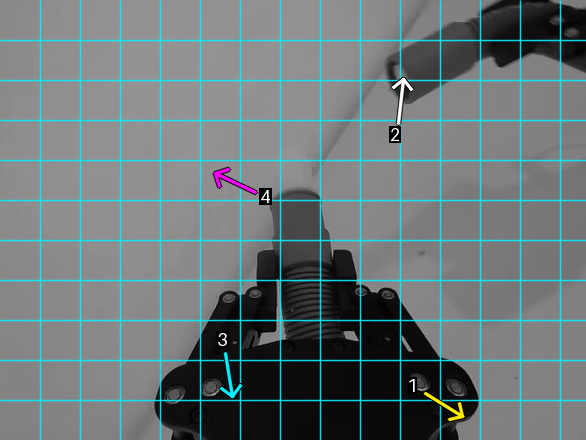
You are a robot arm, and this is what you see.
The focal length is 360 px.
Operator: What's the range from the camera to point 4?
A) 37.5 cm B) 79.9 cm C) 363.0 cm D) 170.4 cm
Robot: A)
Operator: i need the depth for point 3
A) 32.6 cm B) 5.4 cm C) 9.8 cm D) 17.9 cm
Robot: C)
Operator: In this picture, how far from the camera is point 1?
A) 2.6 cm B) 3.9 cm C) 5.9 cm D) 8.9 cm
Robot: D)
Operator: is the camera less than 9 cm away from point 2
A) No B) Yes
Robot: A)
